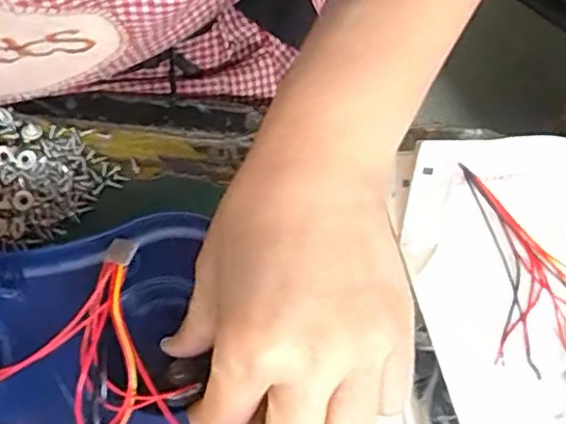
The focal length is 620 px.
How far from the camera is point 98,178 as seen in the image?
32.1cm

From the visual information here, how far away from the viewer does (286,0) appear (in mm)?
339

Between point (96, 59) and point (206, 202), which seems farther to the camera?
point (206, 202)

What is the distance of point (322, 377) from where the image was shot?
0.210m

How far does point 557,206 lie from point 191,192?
185mm

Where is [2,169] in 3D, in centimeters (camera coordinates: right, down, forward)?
(-14.5, -2.2, 31.5)

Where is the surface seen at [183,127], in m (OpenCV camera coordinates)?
(-0.053, -0.045, 0.326)

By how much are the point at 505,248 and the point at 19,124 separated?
0.834ft

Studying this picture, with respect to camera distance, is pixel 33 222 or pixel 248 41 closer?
pixel 33 222

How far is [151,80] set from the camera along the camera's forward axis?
0.335 metres

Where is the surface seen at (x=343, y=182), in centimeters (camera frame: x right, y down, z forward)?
(2.2, -1.1, 22.6)

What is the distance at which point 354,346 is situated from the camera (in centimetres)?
21.4

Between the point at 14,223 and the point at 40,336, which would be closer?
the point at 40,336

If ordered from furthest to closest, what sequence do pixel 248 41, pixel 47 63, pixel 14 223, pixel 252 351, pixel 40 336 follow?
pixel 248 41, pixel 14 223, pixel 40 336, pixel 47 63, pixel 252 351

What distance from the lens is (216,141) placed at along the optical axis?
12.89 inches

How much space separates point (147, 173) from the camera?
12.76 inches

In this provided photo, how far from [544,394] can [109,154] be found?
242 millimetres

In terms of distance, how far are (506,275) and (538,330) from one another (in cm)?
2.9

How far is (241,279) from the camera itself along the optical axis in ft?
0.708

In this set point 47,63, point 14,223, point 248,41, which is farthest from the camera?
point 248,41

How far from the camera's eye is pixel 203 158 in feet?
1.077

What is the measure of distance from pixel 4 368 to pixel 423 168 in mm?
216

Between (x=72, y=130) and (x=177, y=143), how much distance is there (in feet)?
0.184
